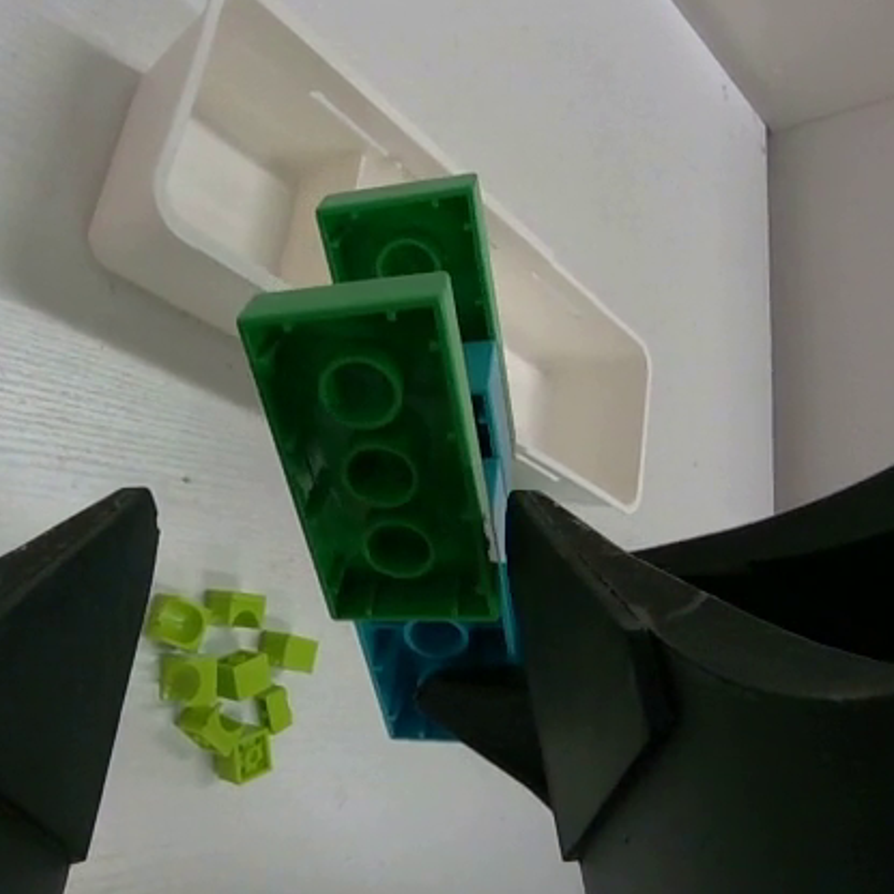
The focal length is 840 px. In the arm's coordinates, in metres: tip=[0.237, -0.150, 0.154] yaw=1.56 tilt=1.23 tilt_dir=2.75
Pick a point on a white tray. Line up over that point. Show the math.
White tray: pixel (138, 211)
Going straight down, the gripper lands at: (341, 507)
Offset right in the picture ≈ 0.015 m, ignoring height (the point only appears left of the landing spot because of the viewpoint)
Offset up in the picture ≈ 0.092 m
Picture right, in the arm's axes = (cos(yaw), sin(yaw)) = (cos(1.56), sin(1.56)) = (0.011, 1.000)
Picture up, in the arm's axes = (-sin(yaw), cos(yaw)) = (-1.000, 0.011)
Move = offset right * picture right + offset up * picture up = 0.015 * (0.011, 1.000) + 0.092 * (-1.000, 0.011) = (-0.092, 0.016) m
New position = tip + move = (0.237, -0.150) + (-0.092, 0.016) = (0.145, -0.134) m
Length of the move = sqrt((-0.092)^2 + 0.016^2) = 0.093 m
Lined up already (within 0.02 m)? 0.093 >= 0.02, so no
